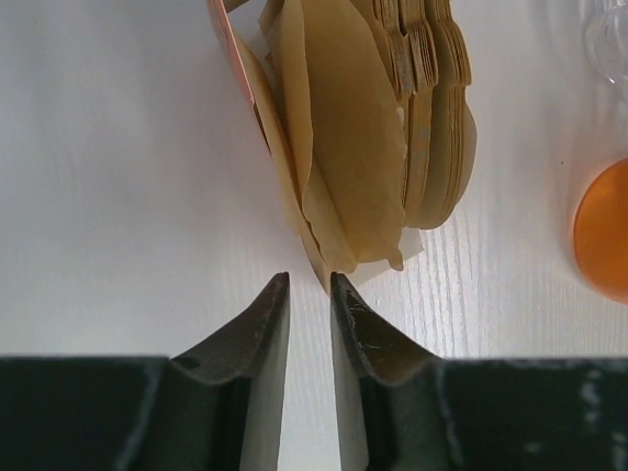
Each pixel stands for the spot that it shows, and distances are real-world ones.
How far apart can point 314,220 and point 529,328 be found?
0.590 ft

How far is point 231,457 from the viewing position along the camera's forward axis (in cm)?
5.8

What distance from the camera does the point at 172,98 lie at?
0.211 meters

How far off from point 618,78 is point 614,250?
0.099m

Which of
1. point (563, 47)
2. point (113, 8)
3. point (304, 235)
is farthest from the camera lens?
point (563, 47)

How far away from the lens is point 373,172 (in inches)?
5.60

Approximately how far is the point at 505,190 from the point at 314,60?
16.8 cm

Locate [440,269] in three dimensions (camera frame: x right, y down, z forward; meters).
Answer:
(0.071, 0.019, 0.241)

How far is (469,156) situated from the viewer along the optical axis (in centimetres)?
14.9

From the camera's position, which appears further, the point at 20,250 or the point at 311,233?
the point at 20,250

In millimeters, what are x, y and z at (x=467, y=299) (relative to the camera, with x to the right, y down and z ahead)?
(88, 36, 245)

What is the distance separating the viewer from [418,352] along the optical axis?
0.083 metres

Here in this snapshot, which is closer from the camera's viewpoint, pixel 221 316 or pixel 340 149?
pixel 340 149

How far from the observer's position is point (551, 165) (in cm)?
24.3

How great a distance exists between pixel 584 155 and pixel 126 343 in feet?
0.899

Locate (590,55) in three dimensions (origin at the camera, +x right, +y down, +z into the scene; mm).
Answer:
(156, -102, 238)

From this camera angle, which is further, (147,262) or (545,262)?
(545,262)

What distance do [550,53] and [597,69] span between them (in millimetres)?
31

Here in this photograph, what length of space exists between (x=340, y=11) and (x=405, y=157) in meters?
0.052

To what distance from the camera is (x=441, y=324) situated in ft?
0.803

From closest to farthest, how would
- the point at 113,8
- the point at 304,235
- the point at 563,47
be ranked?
the point at 304,235 < the point at 113,8 < the point at 563,47

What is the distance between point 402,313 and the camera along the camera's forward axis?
241 mm

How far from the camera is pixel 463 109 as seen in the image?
0.134m
